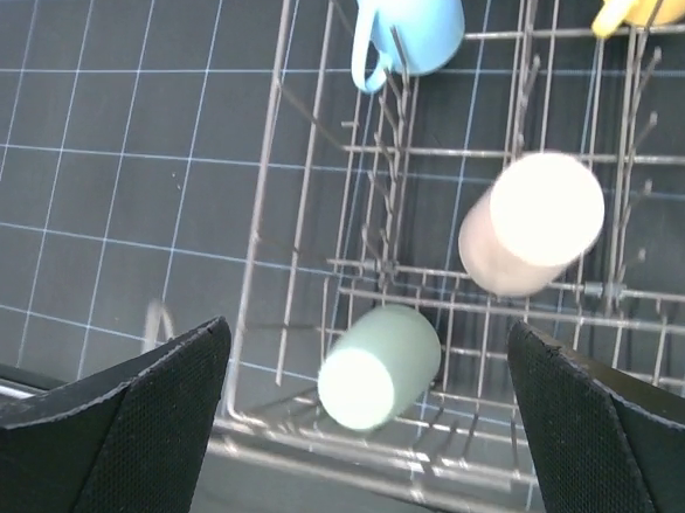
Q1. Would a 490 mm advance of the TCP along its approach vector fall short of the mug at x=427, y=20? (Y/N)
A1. N.

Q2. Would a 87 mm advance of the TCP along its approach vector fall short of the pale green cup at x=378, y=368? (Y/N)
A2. N.

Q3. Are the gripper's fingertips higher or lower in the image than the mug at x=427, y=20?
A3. Lower.

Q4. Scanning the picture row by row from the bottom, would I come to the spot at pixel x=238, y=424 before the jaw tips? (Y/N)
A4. Y.

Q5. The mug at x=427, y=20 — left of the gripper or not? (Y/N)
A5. N.

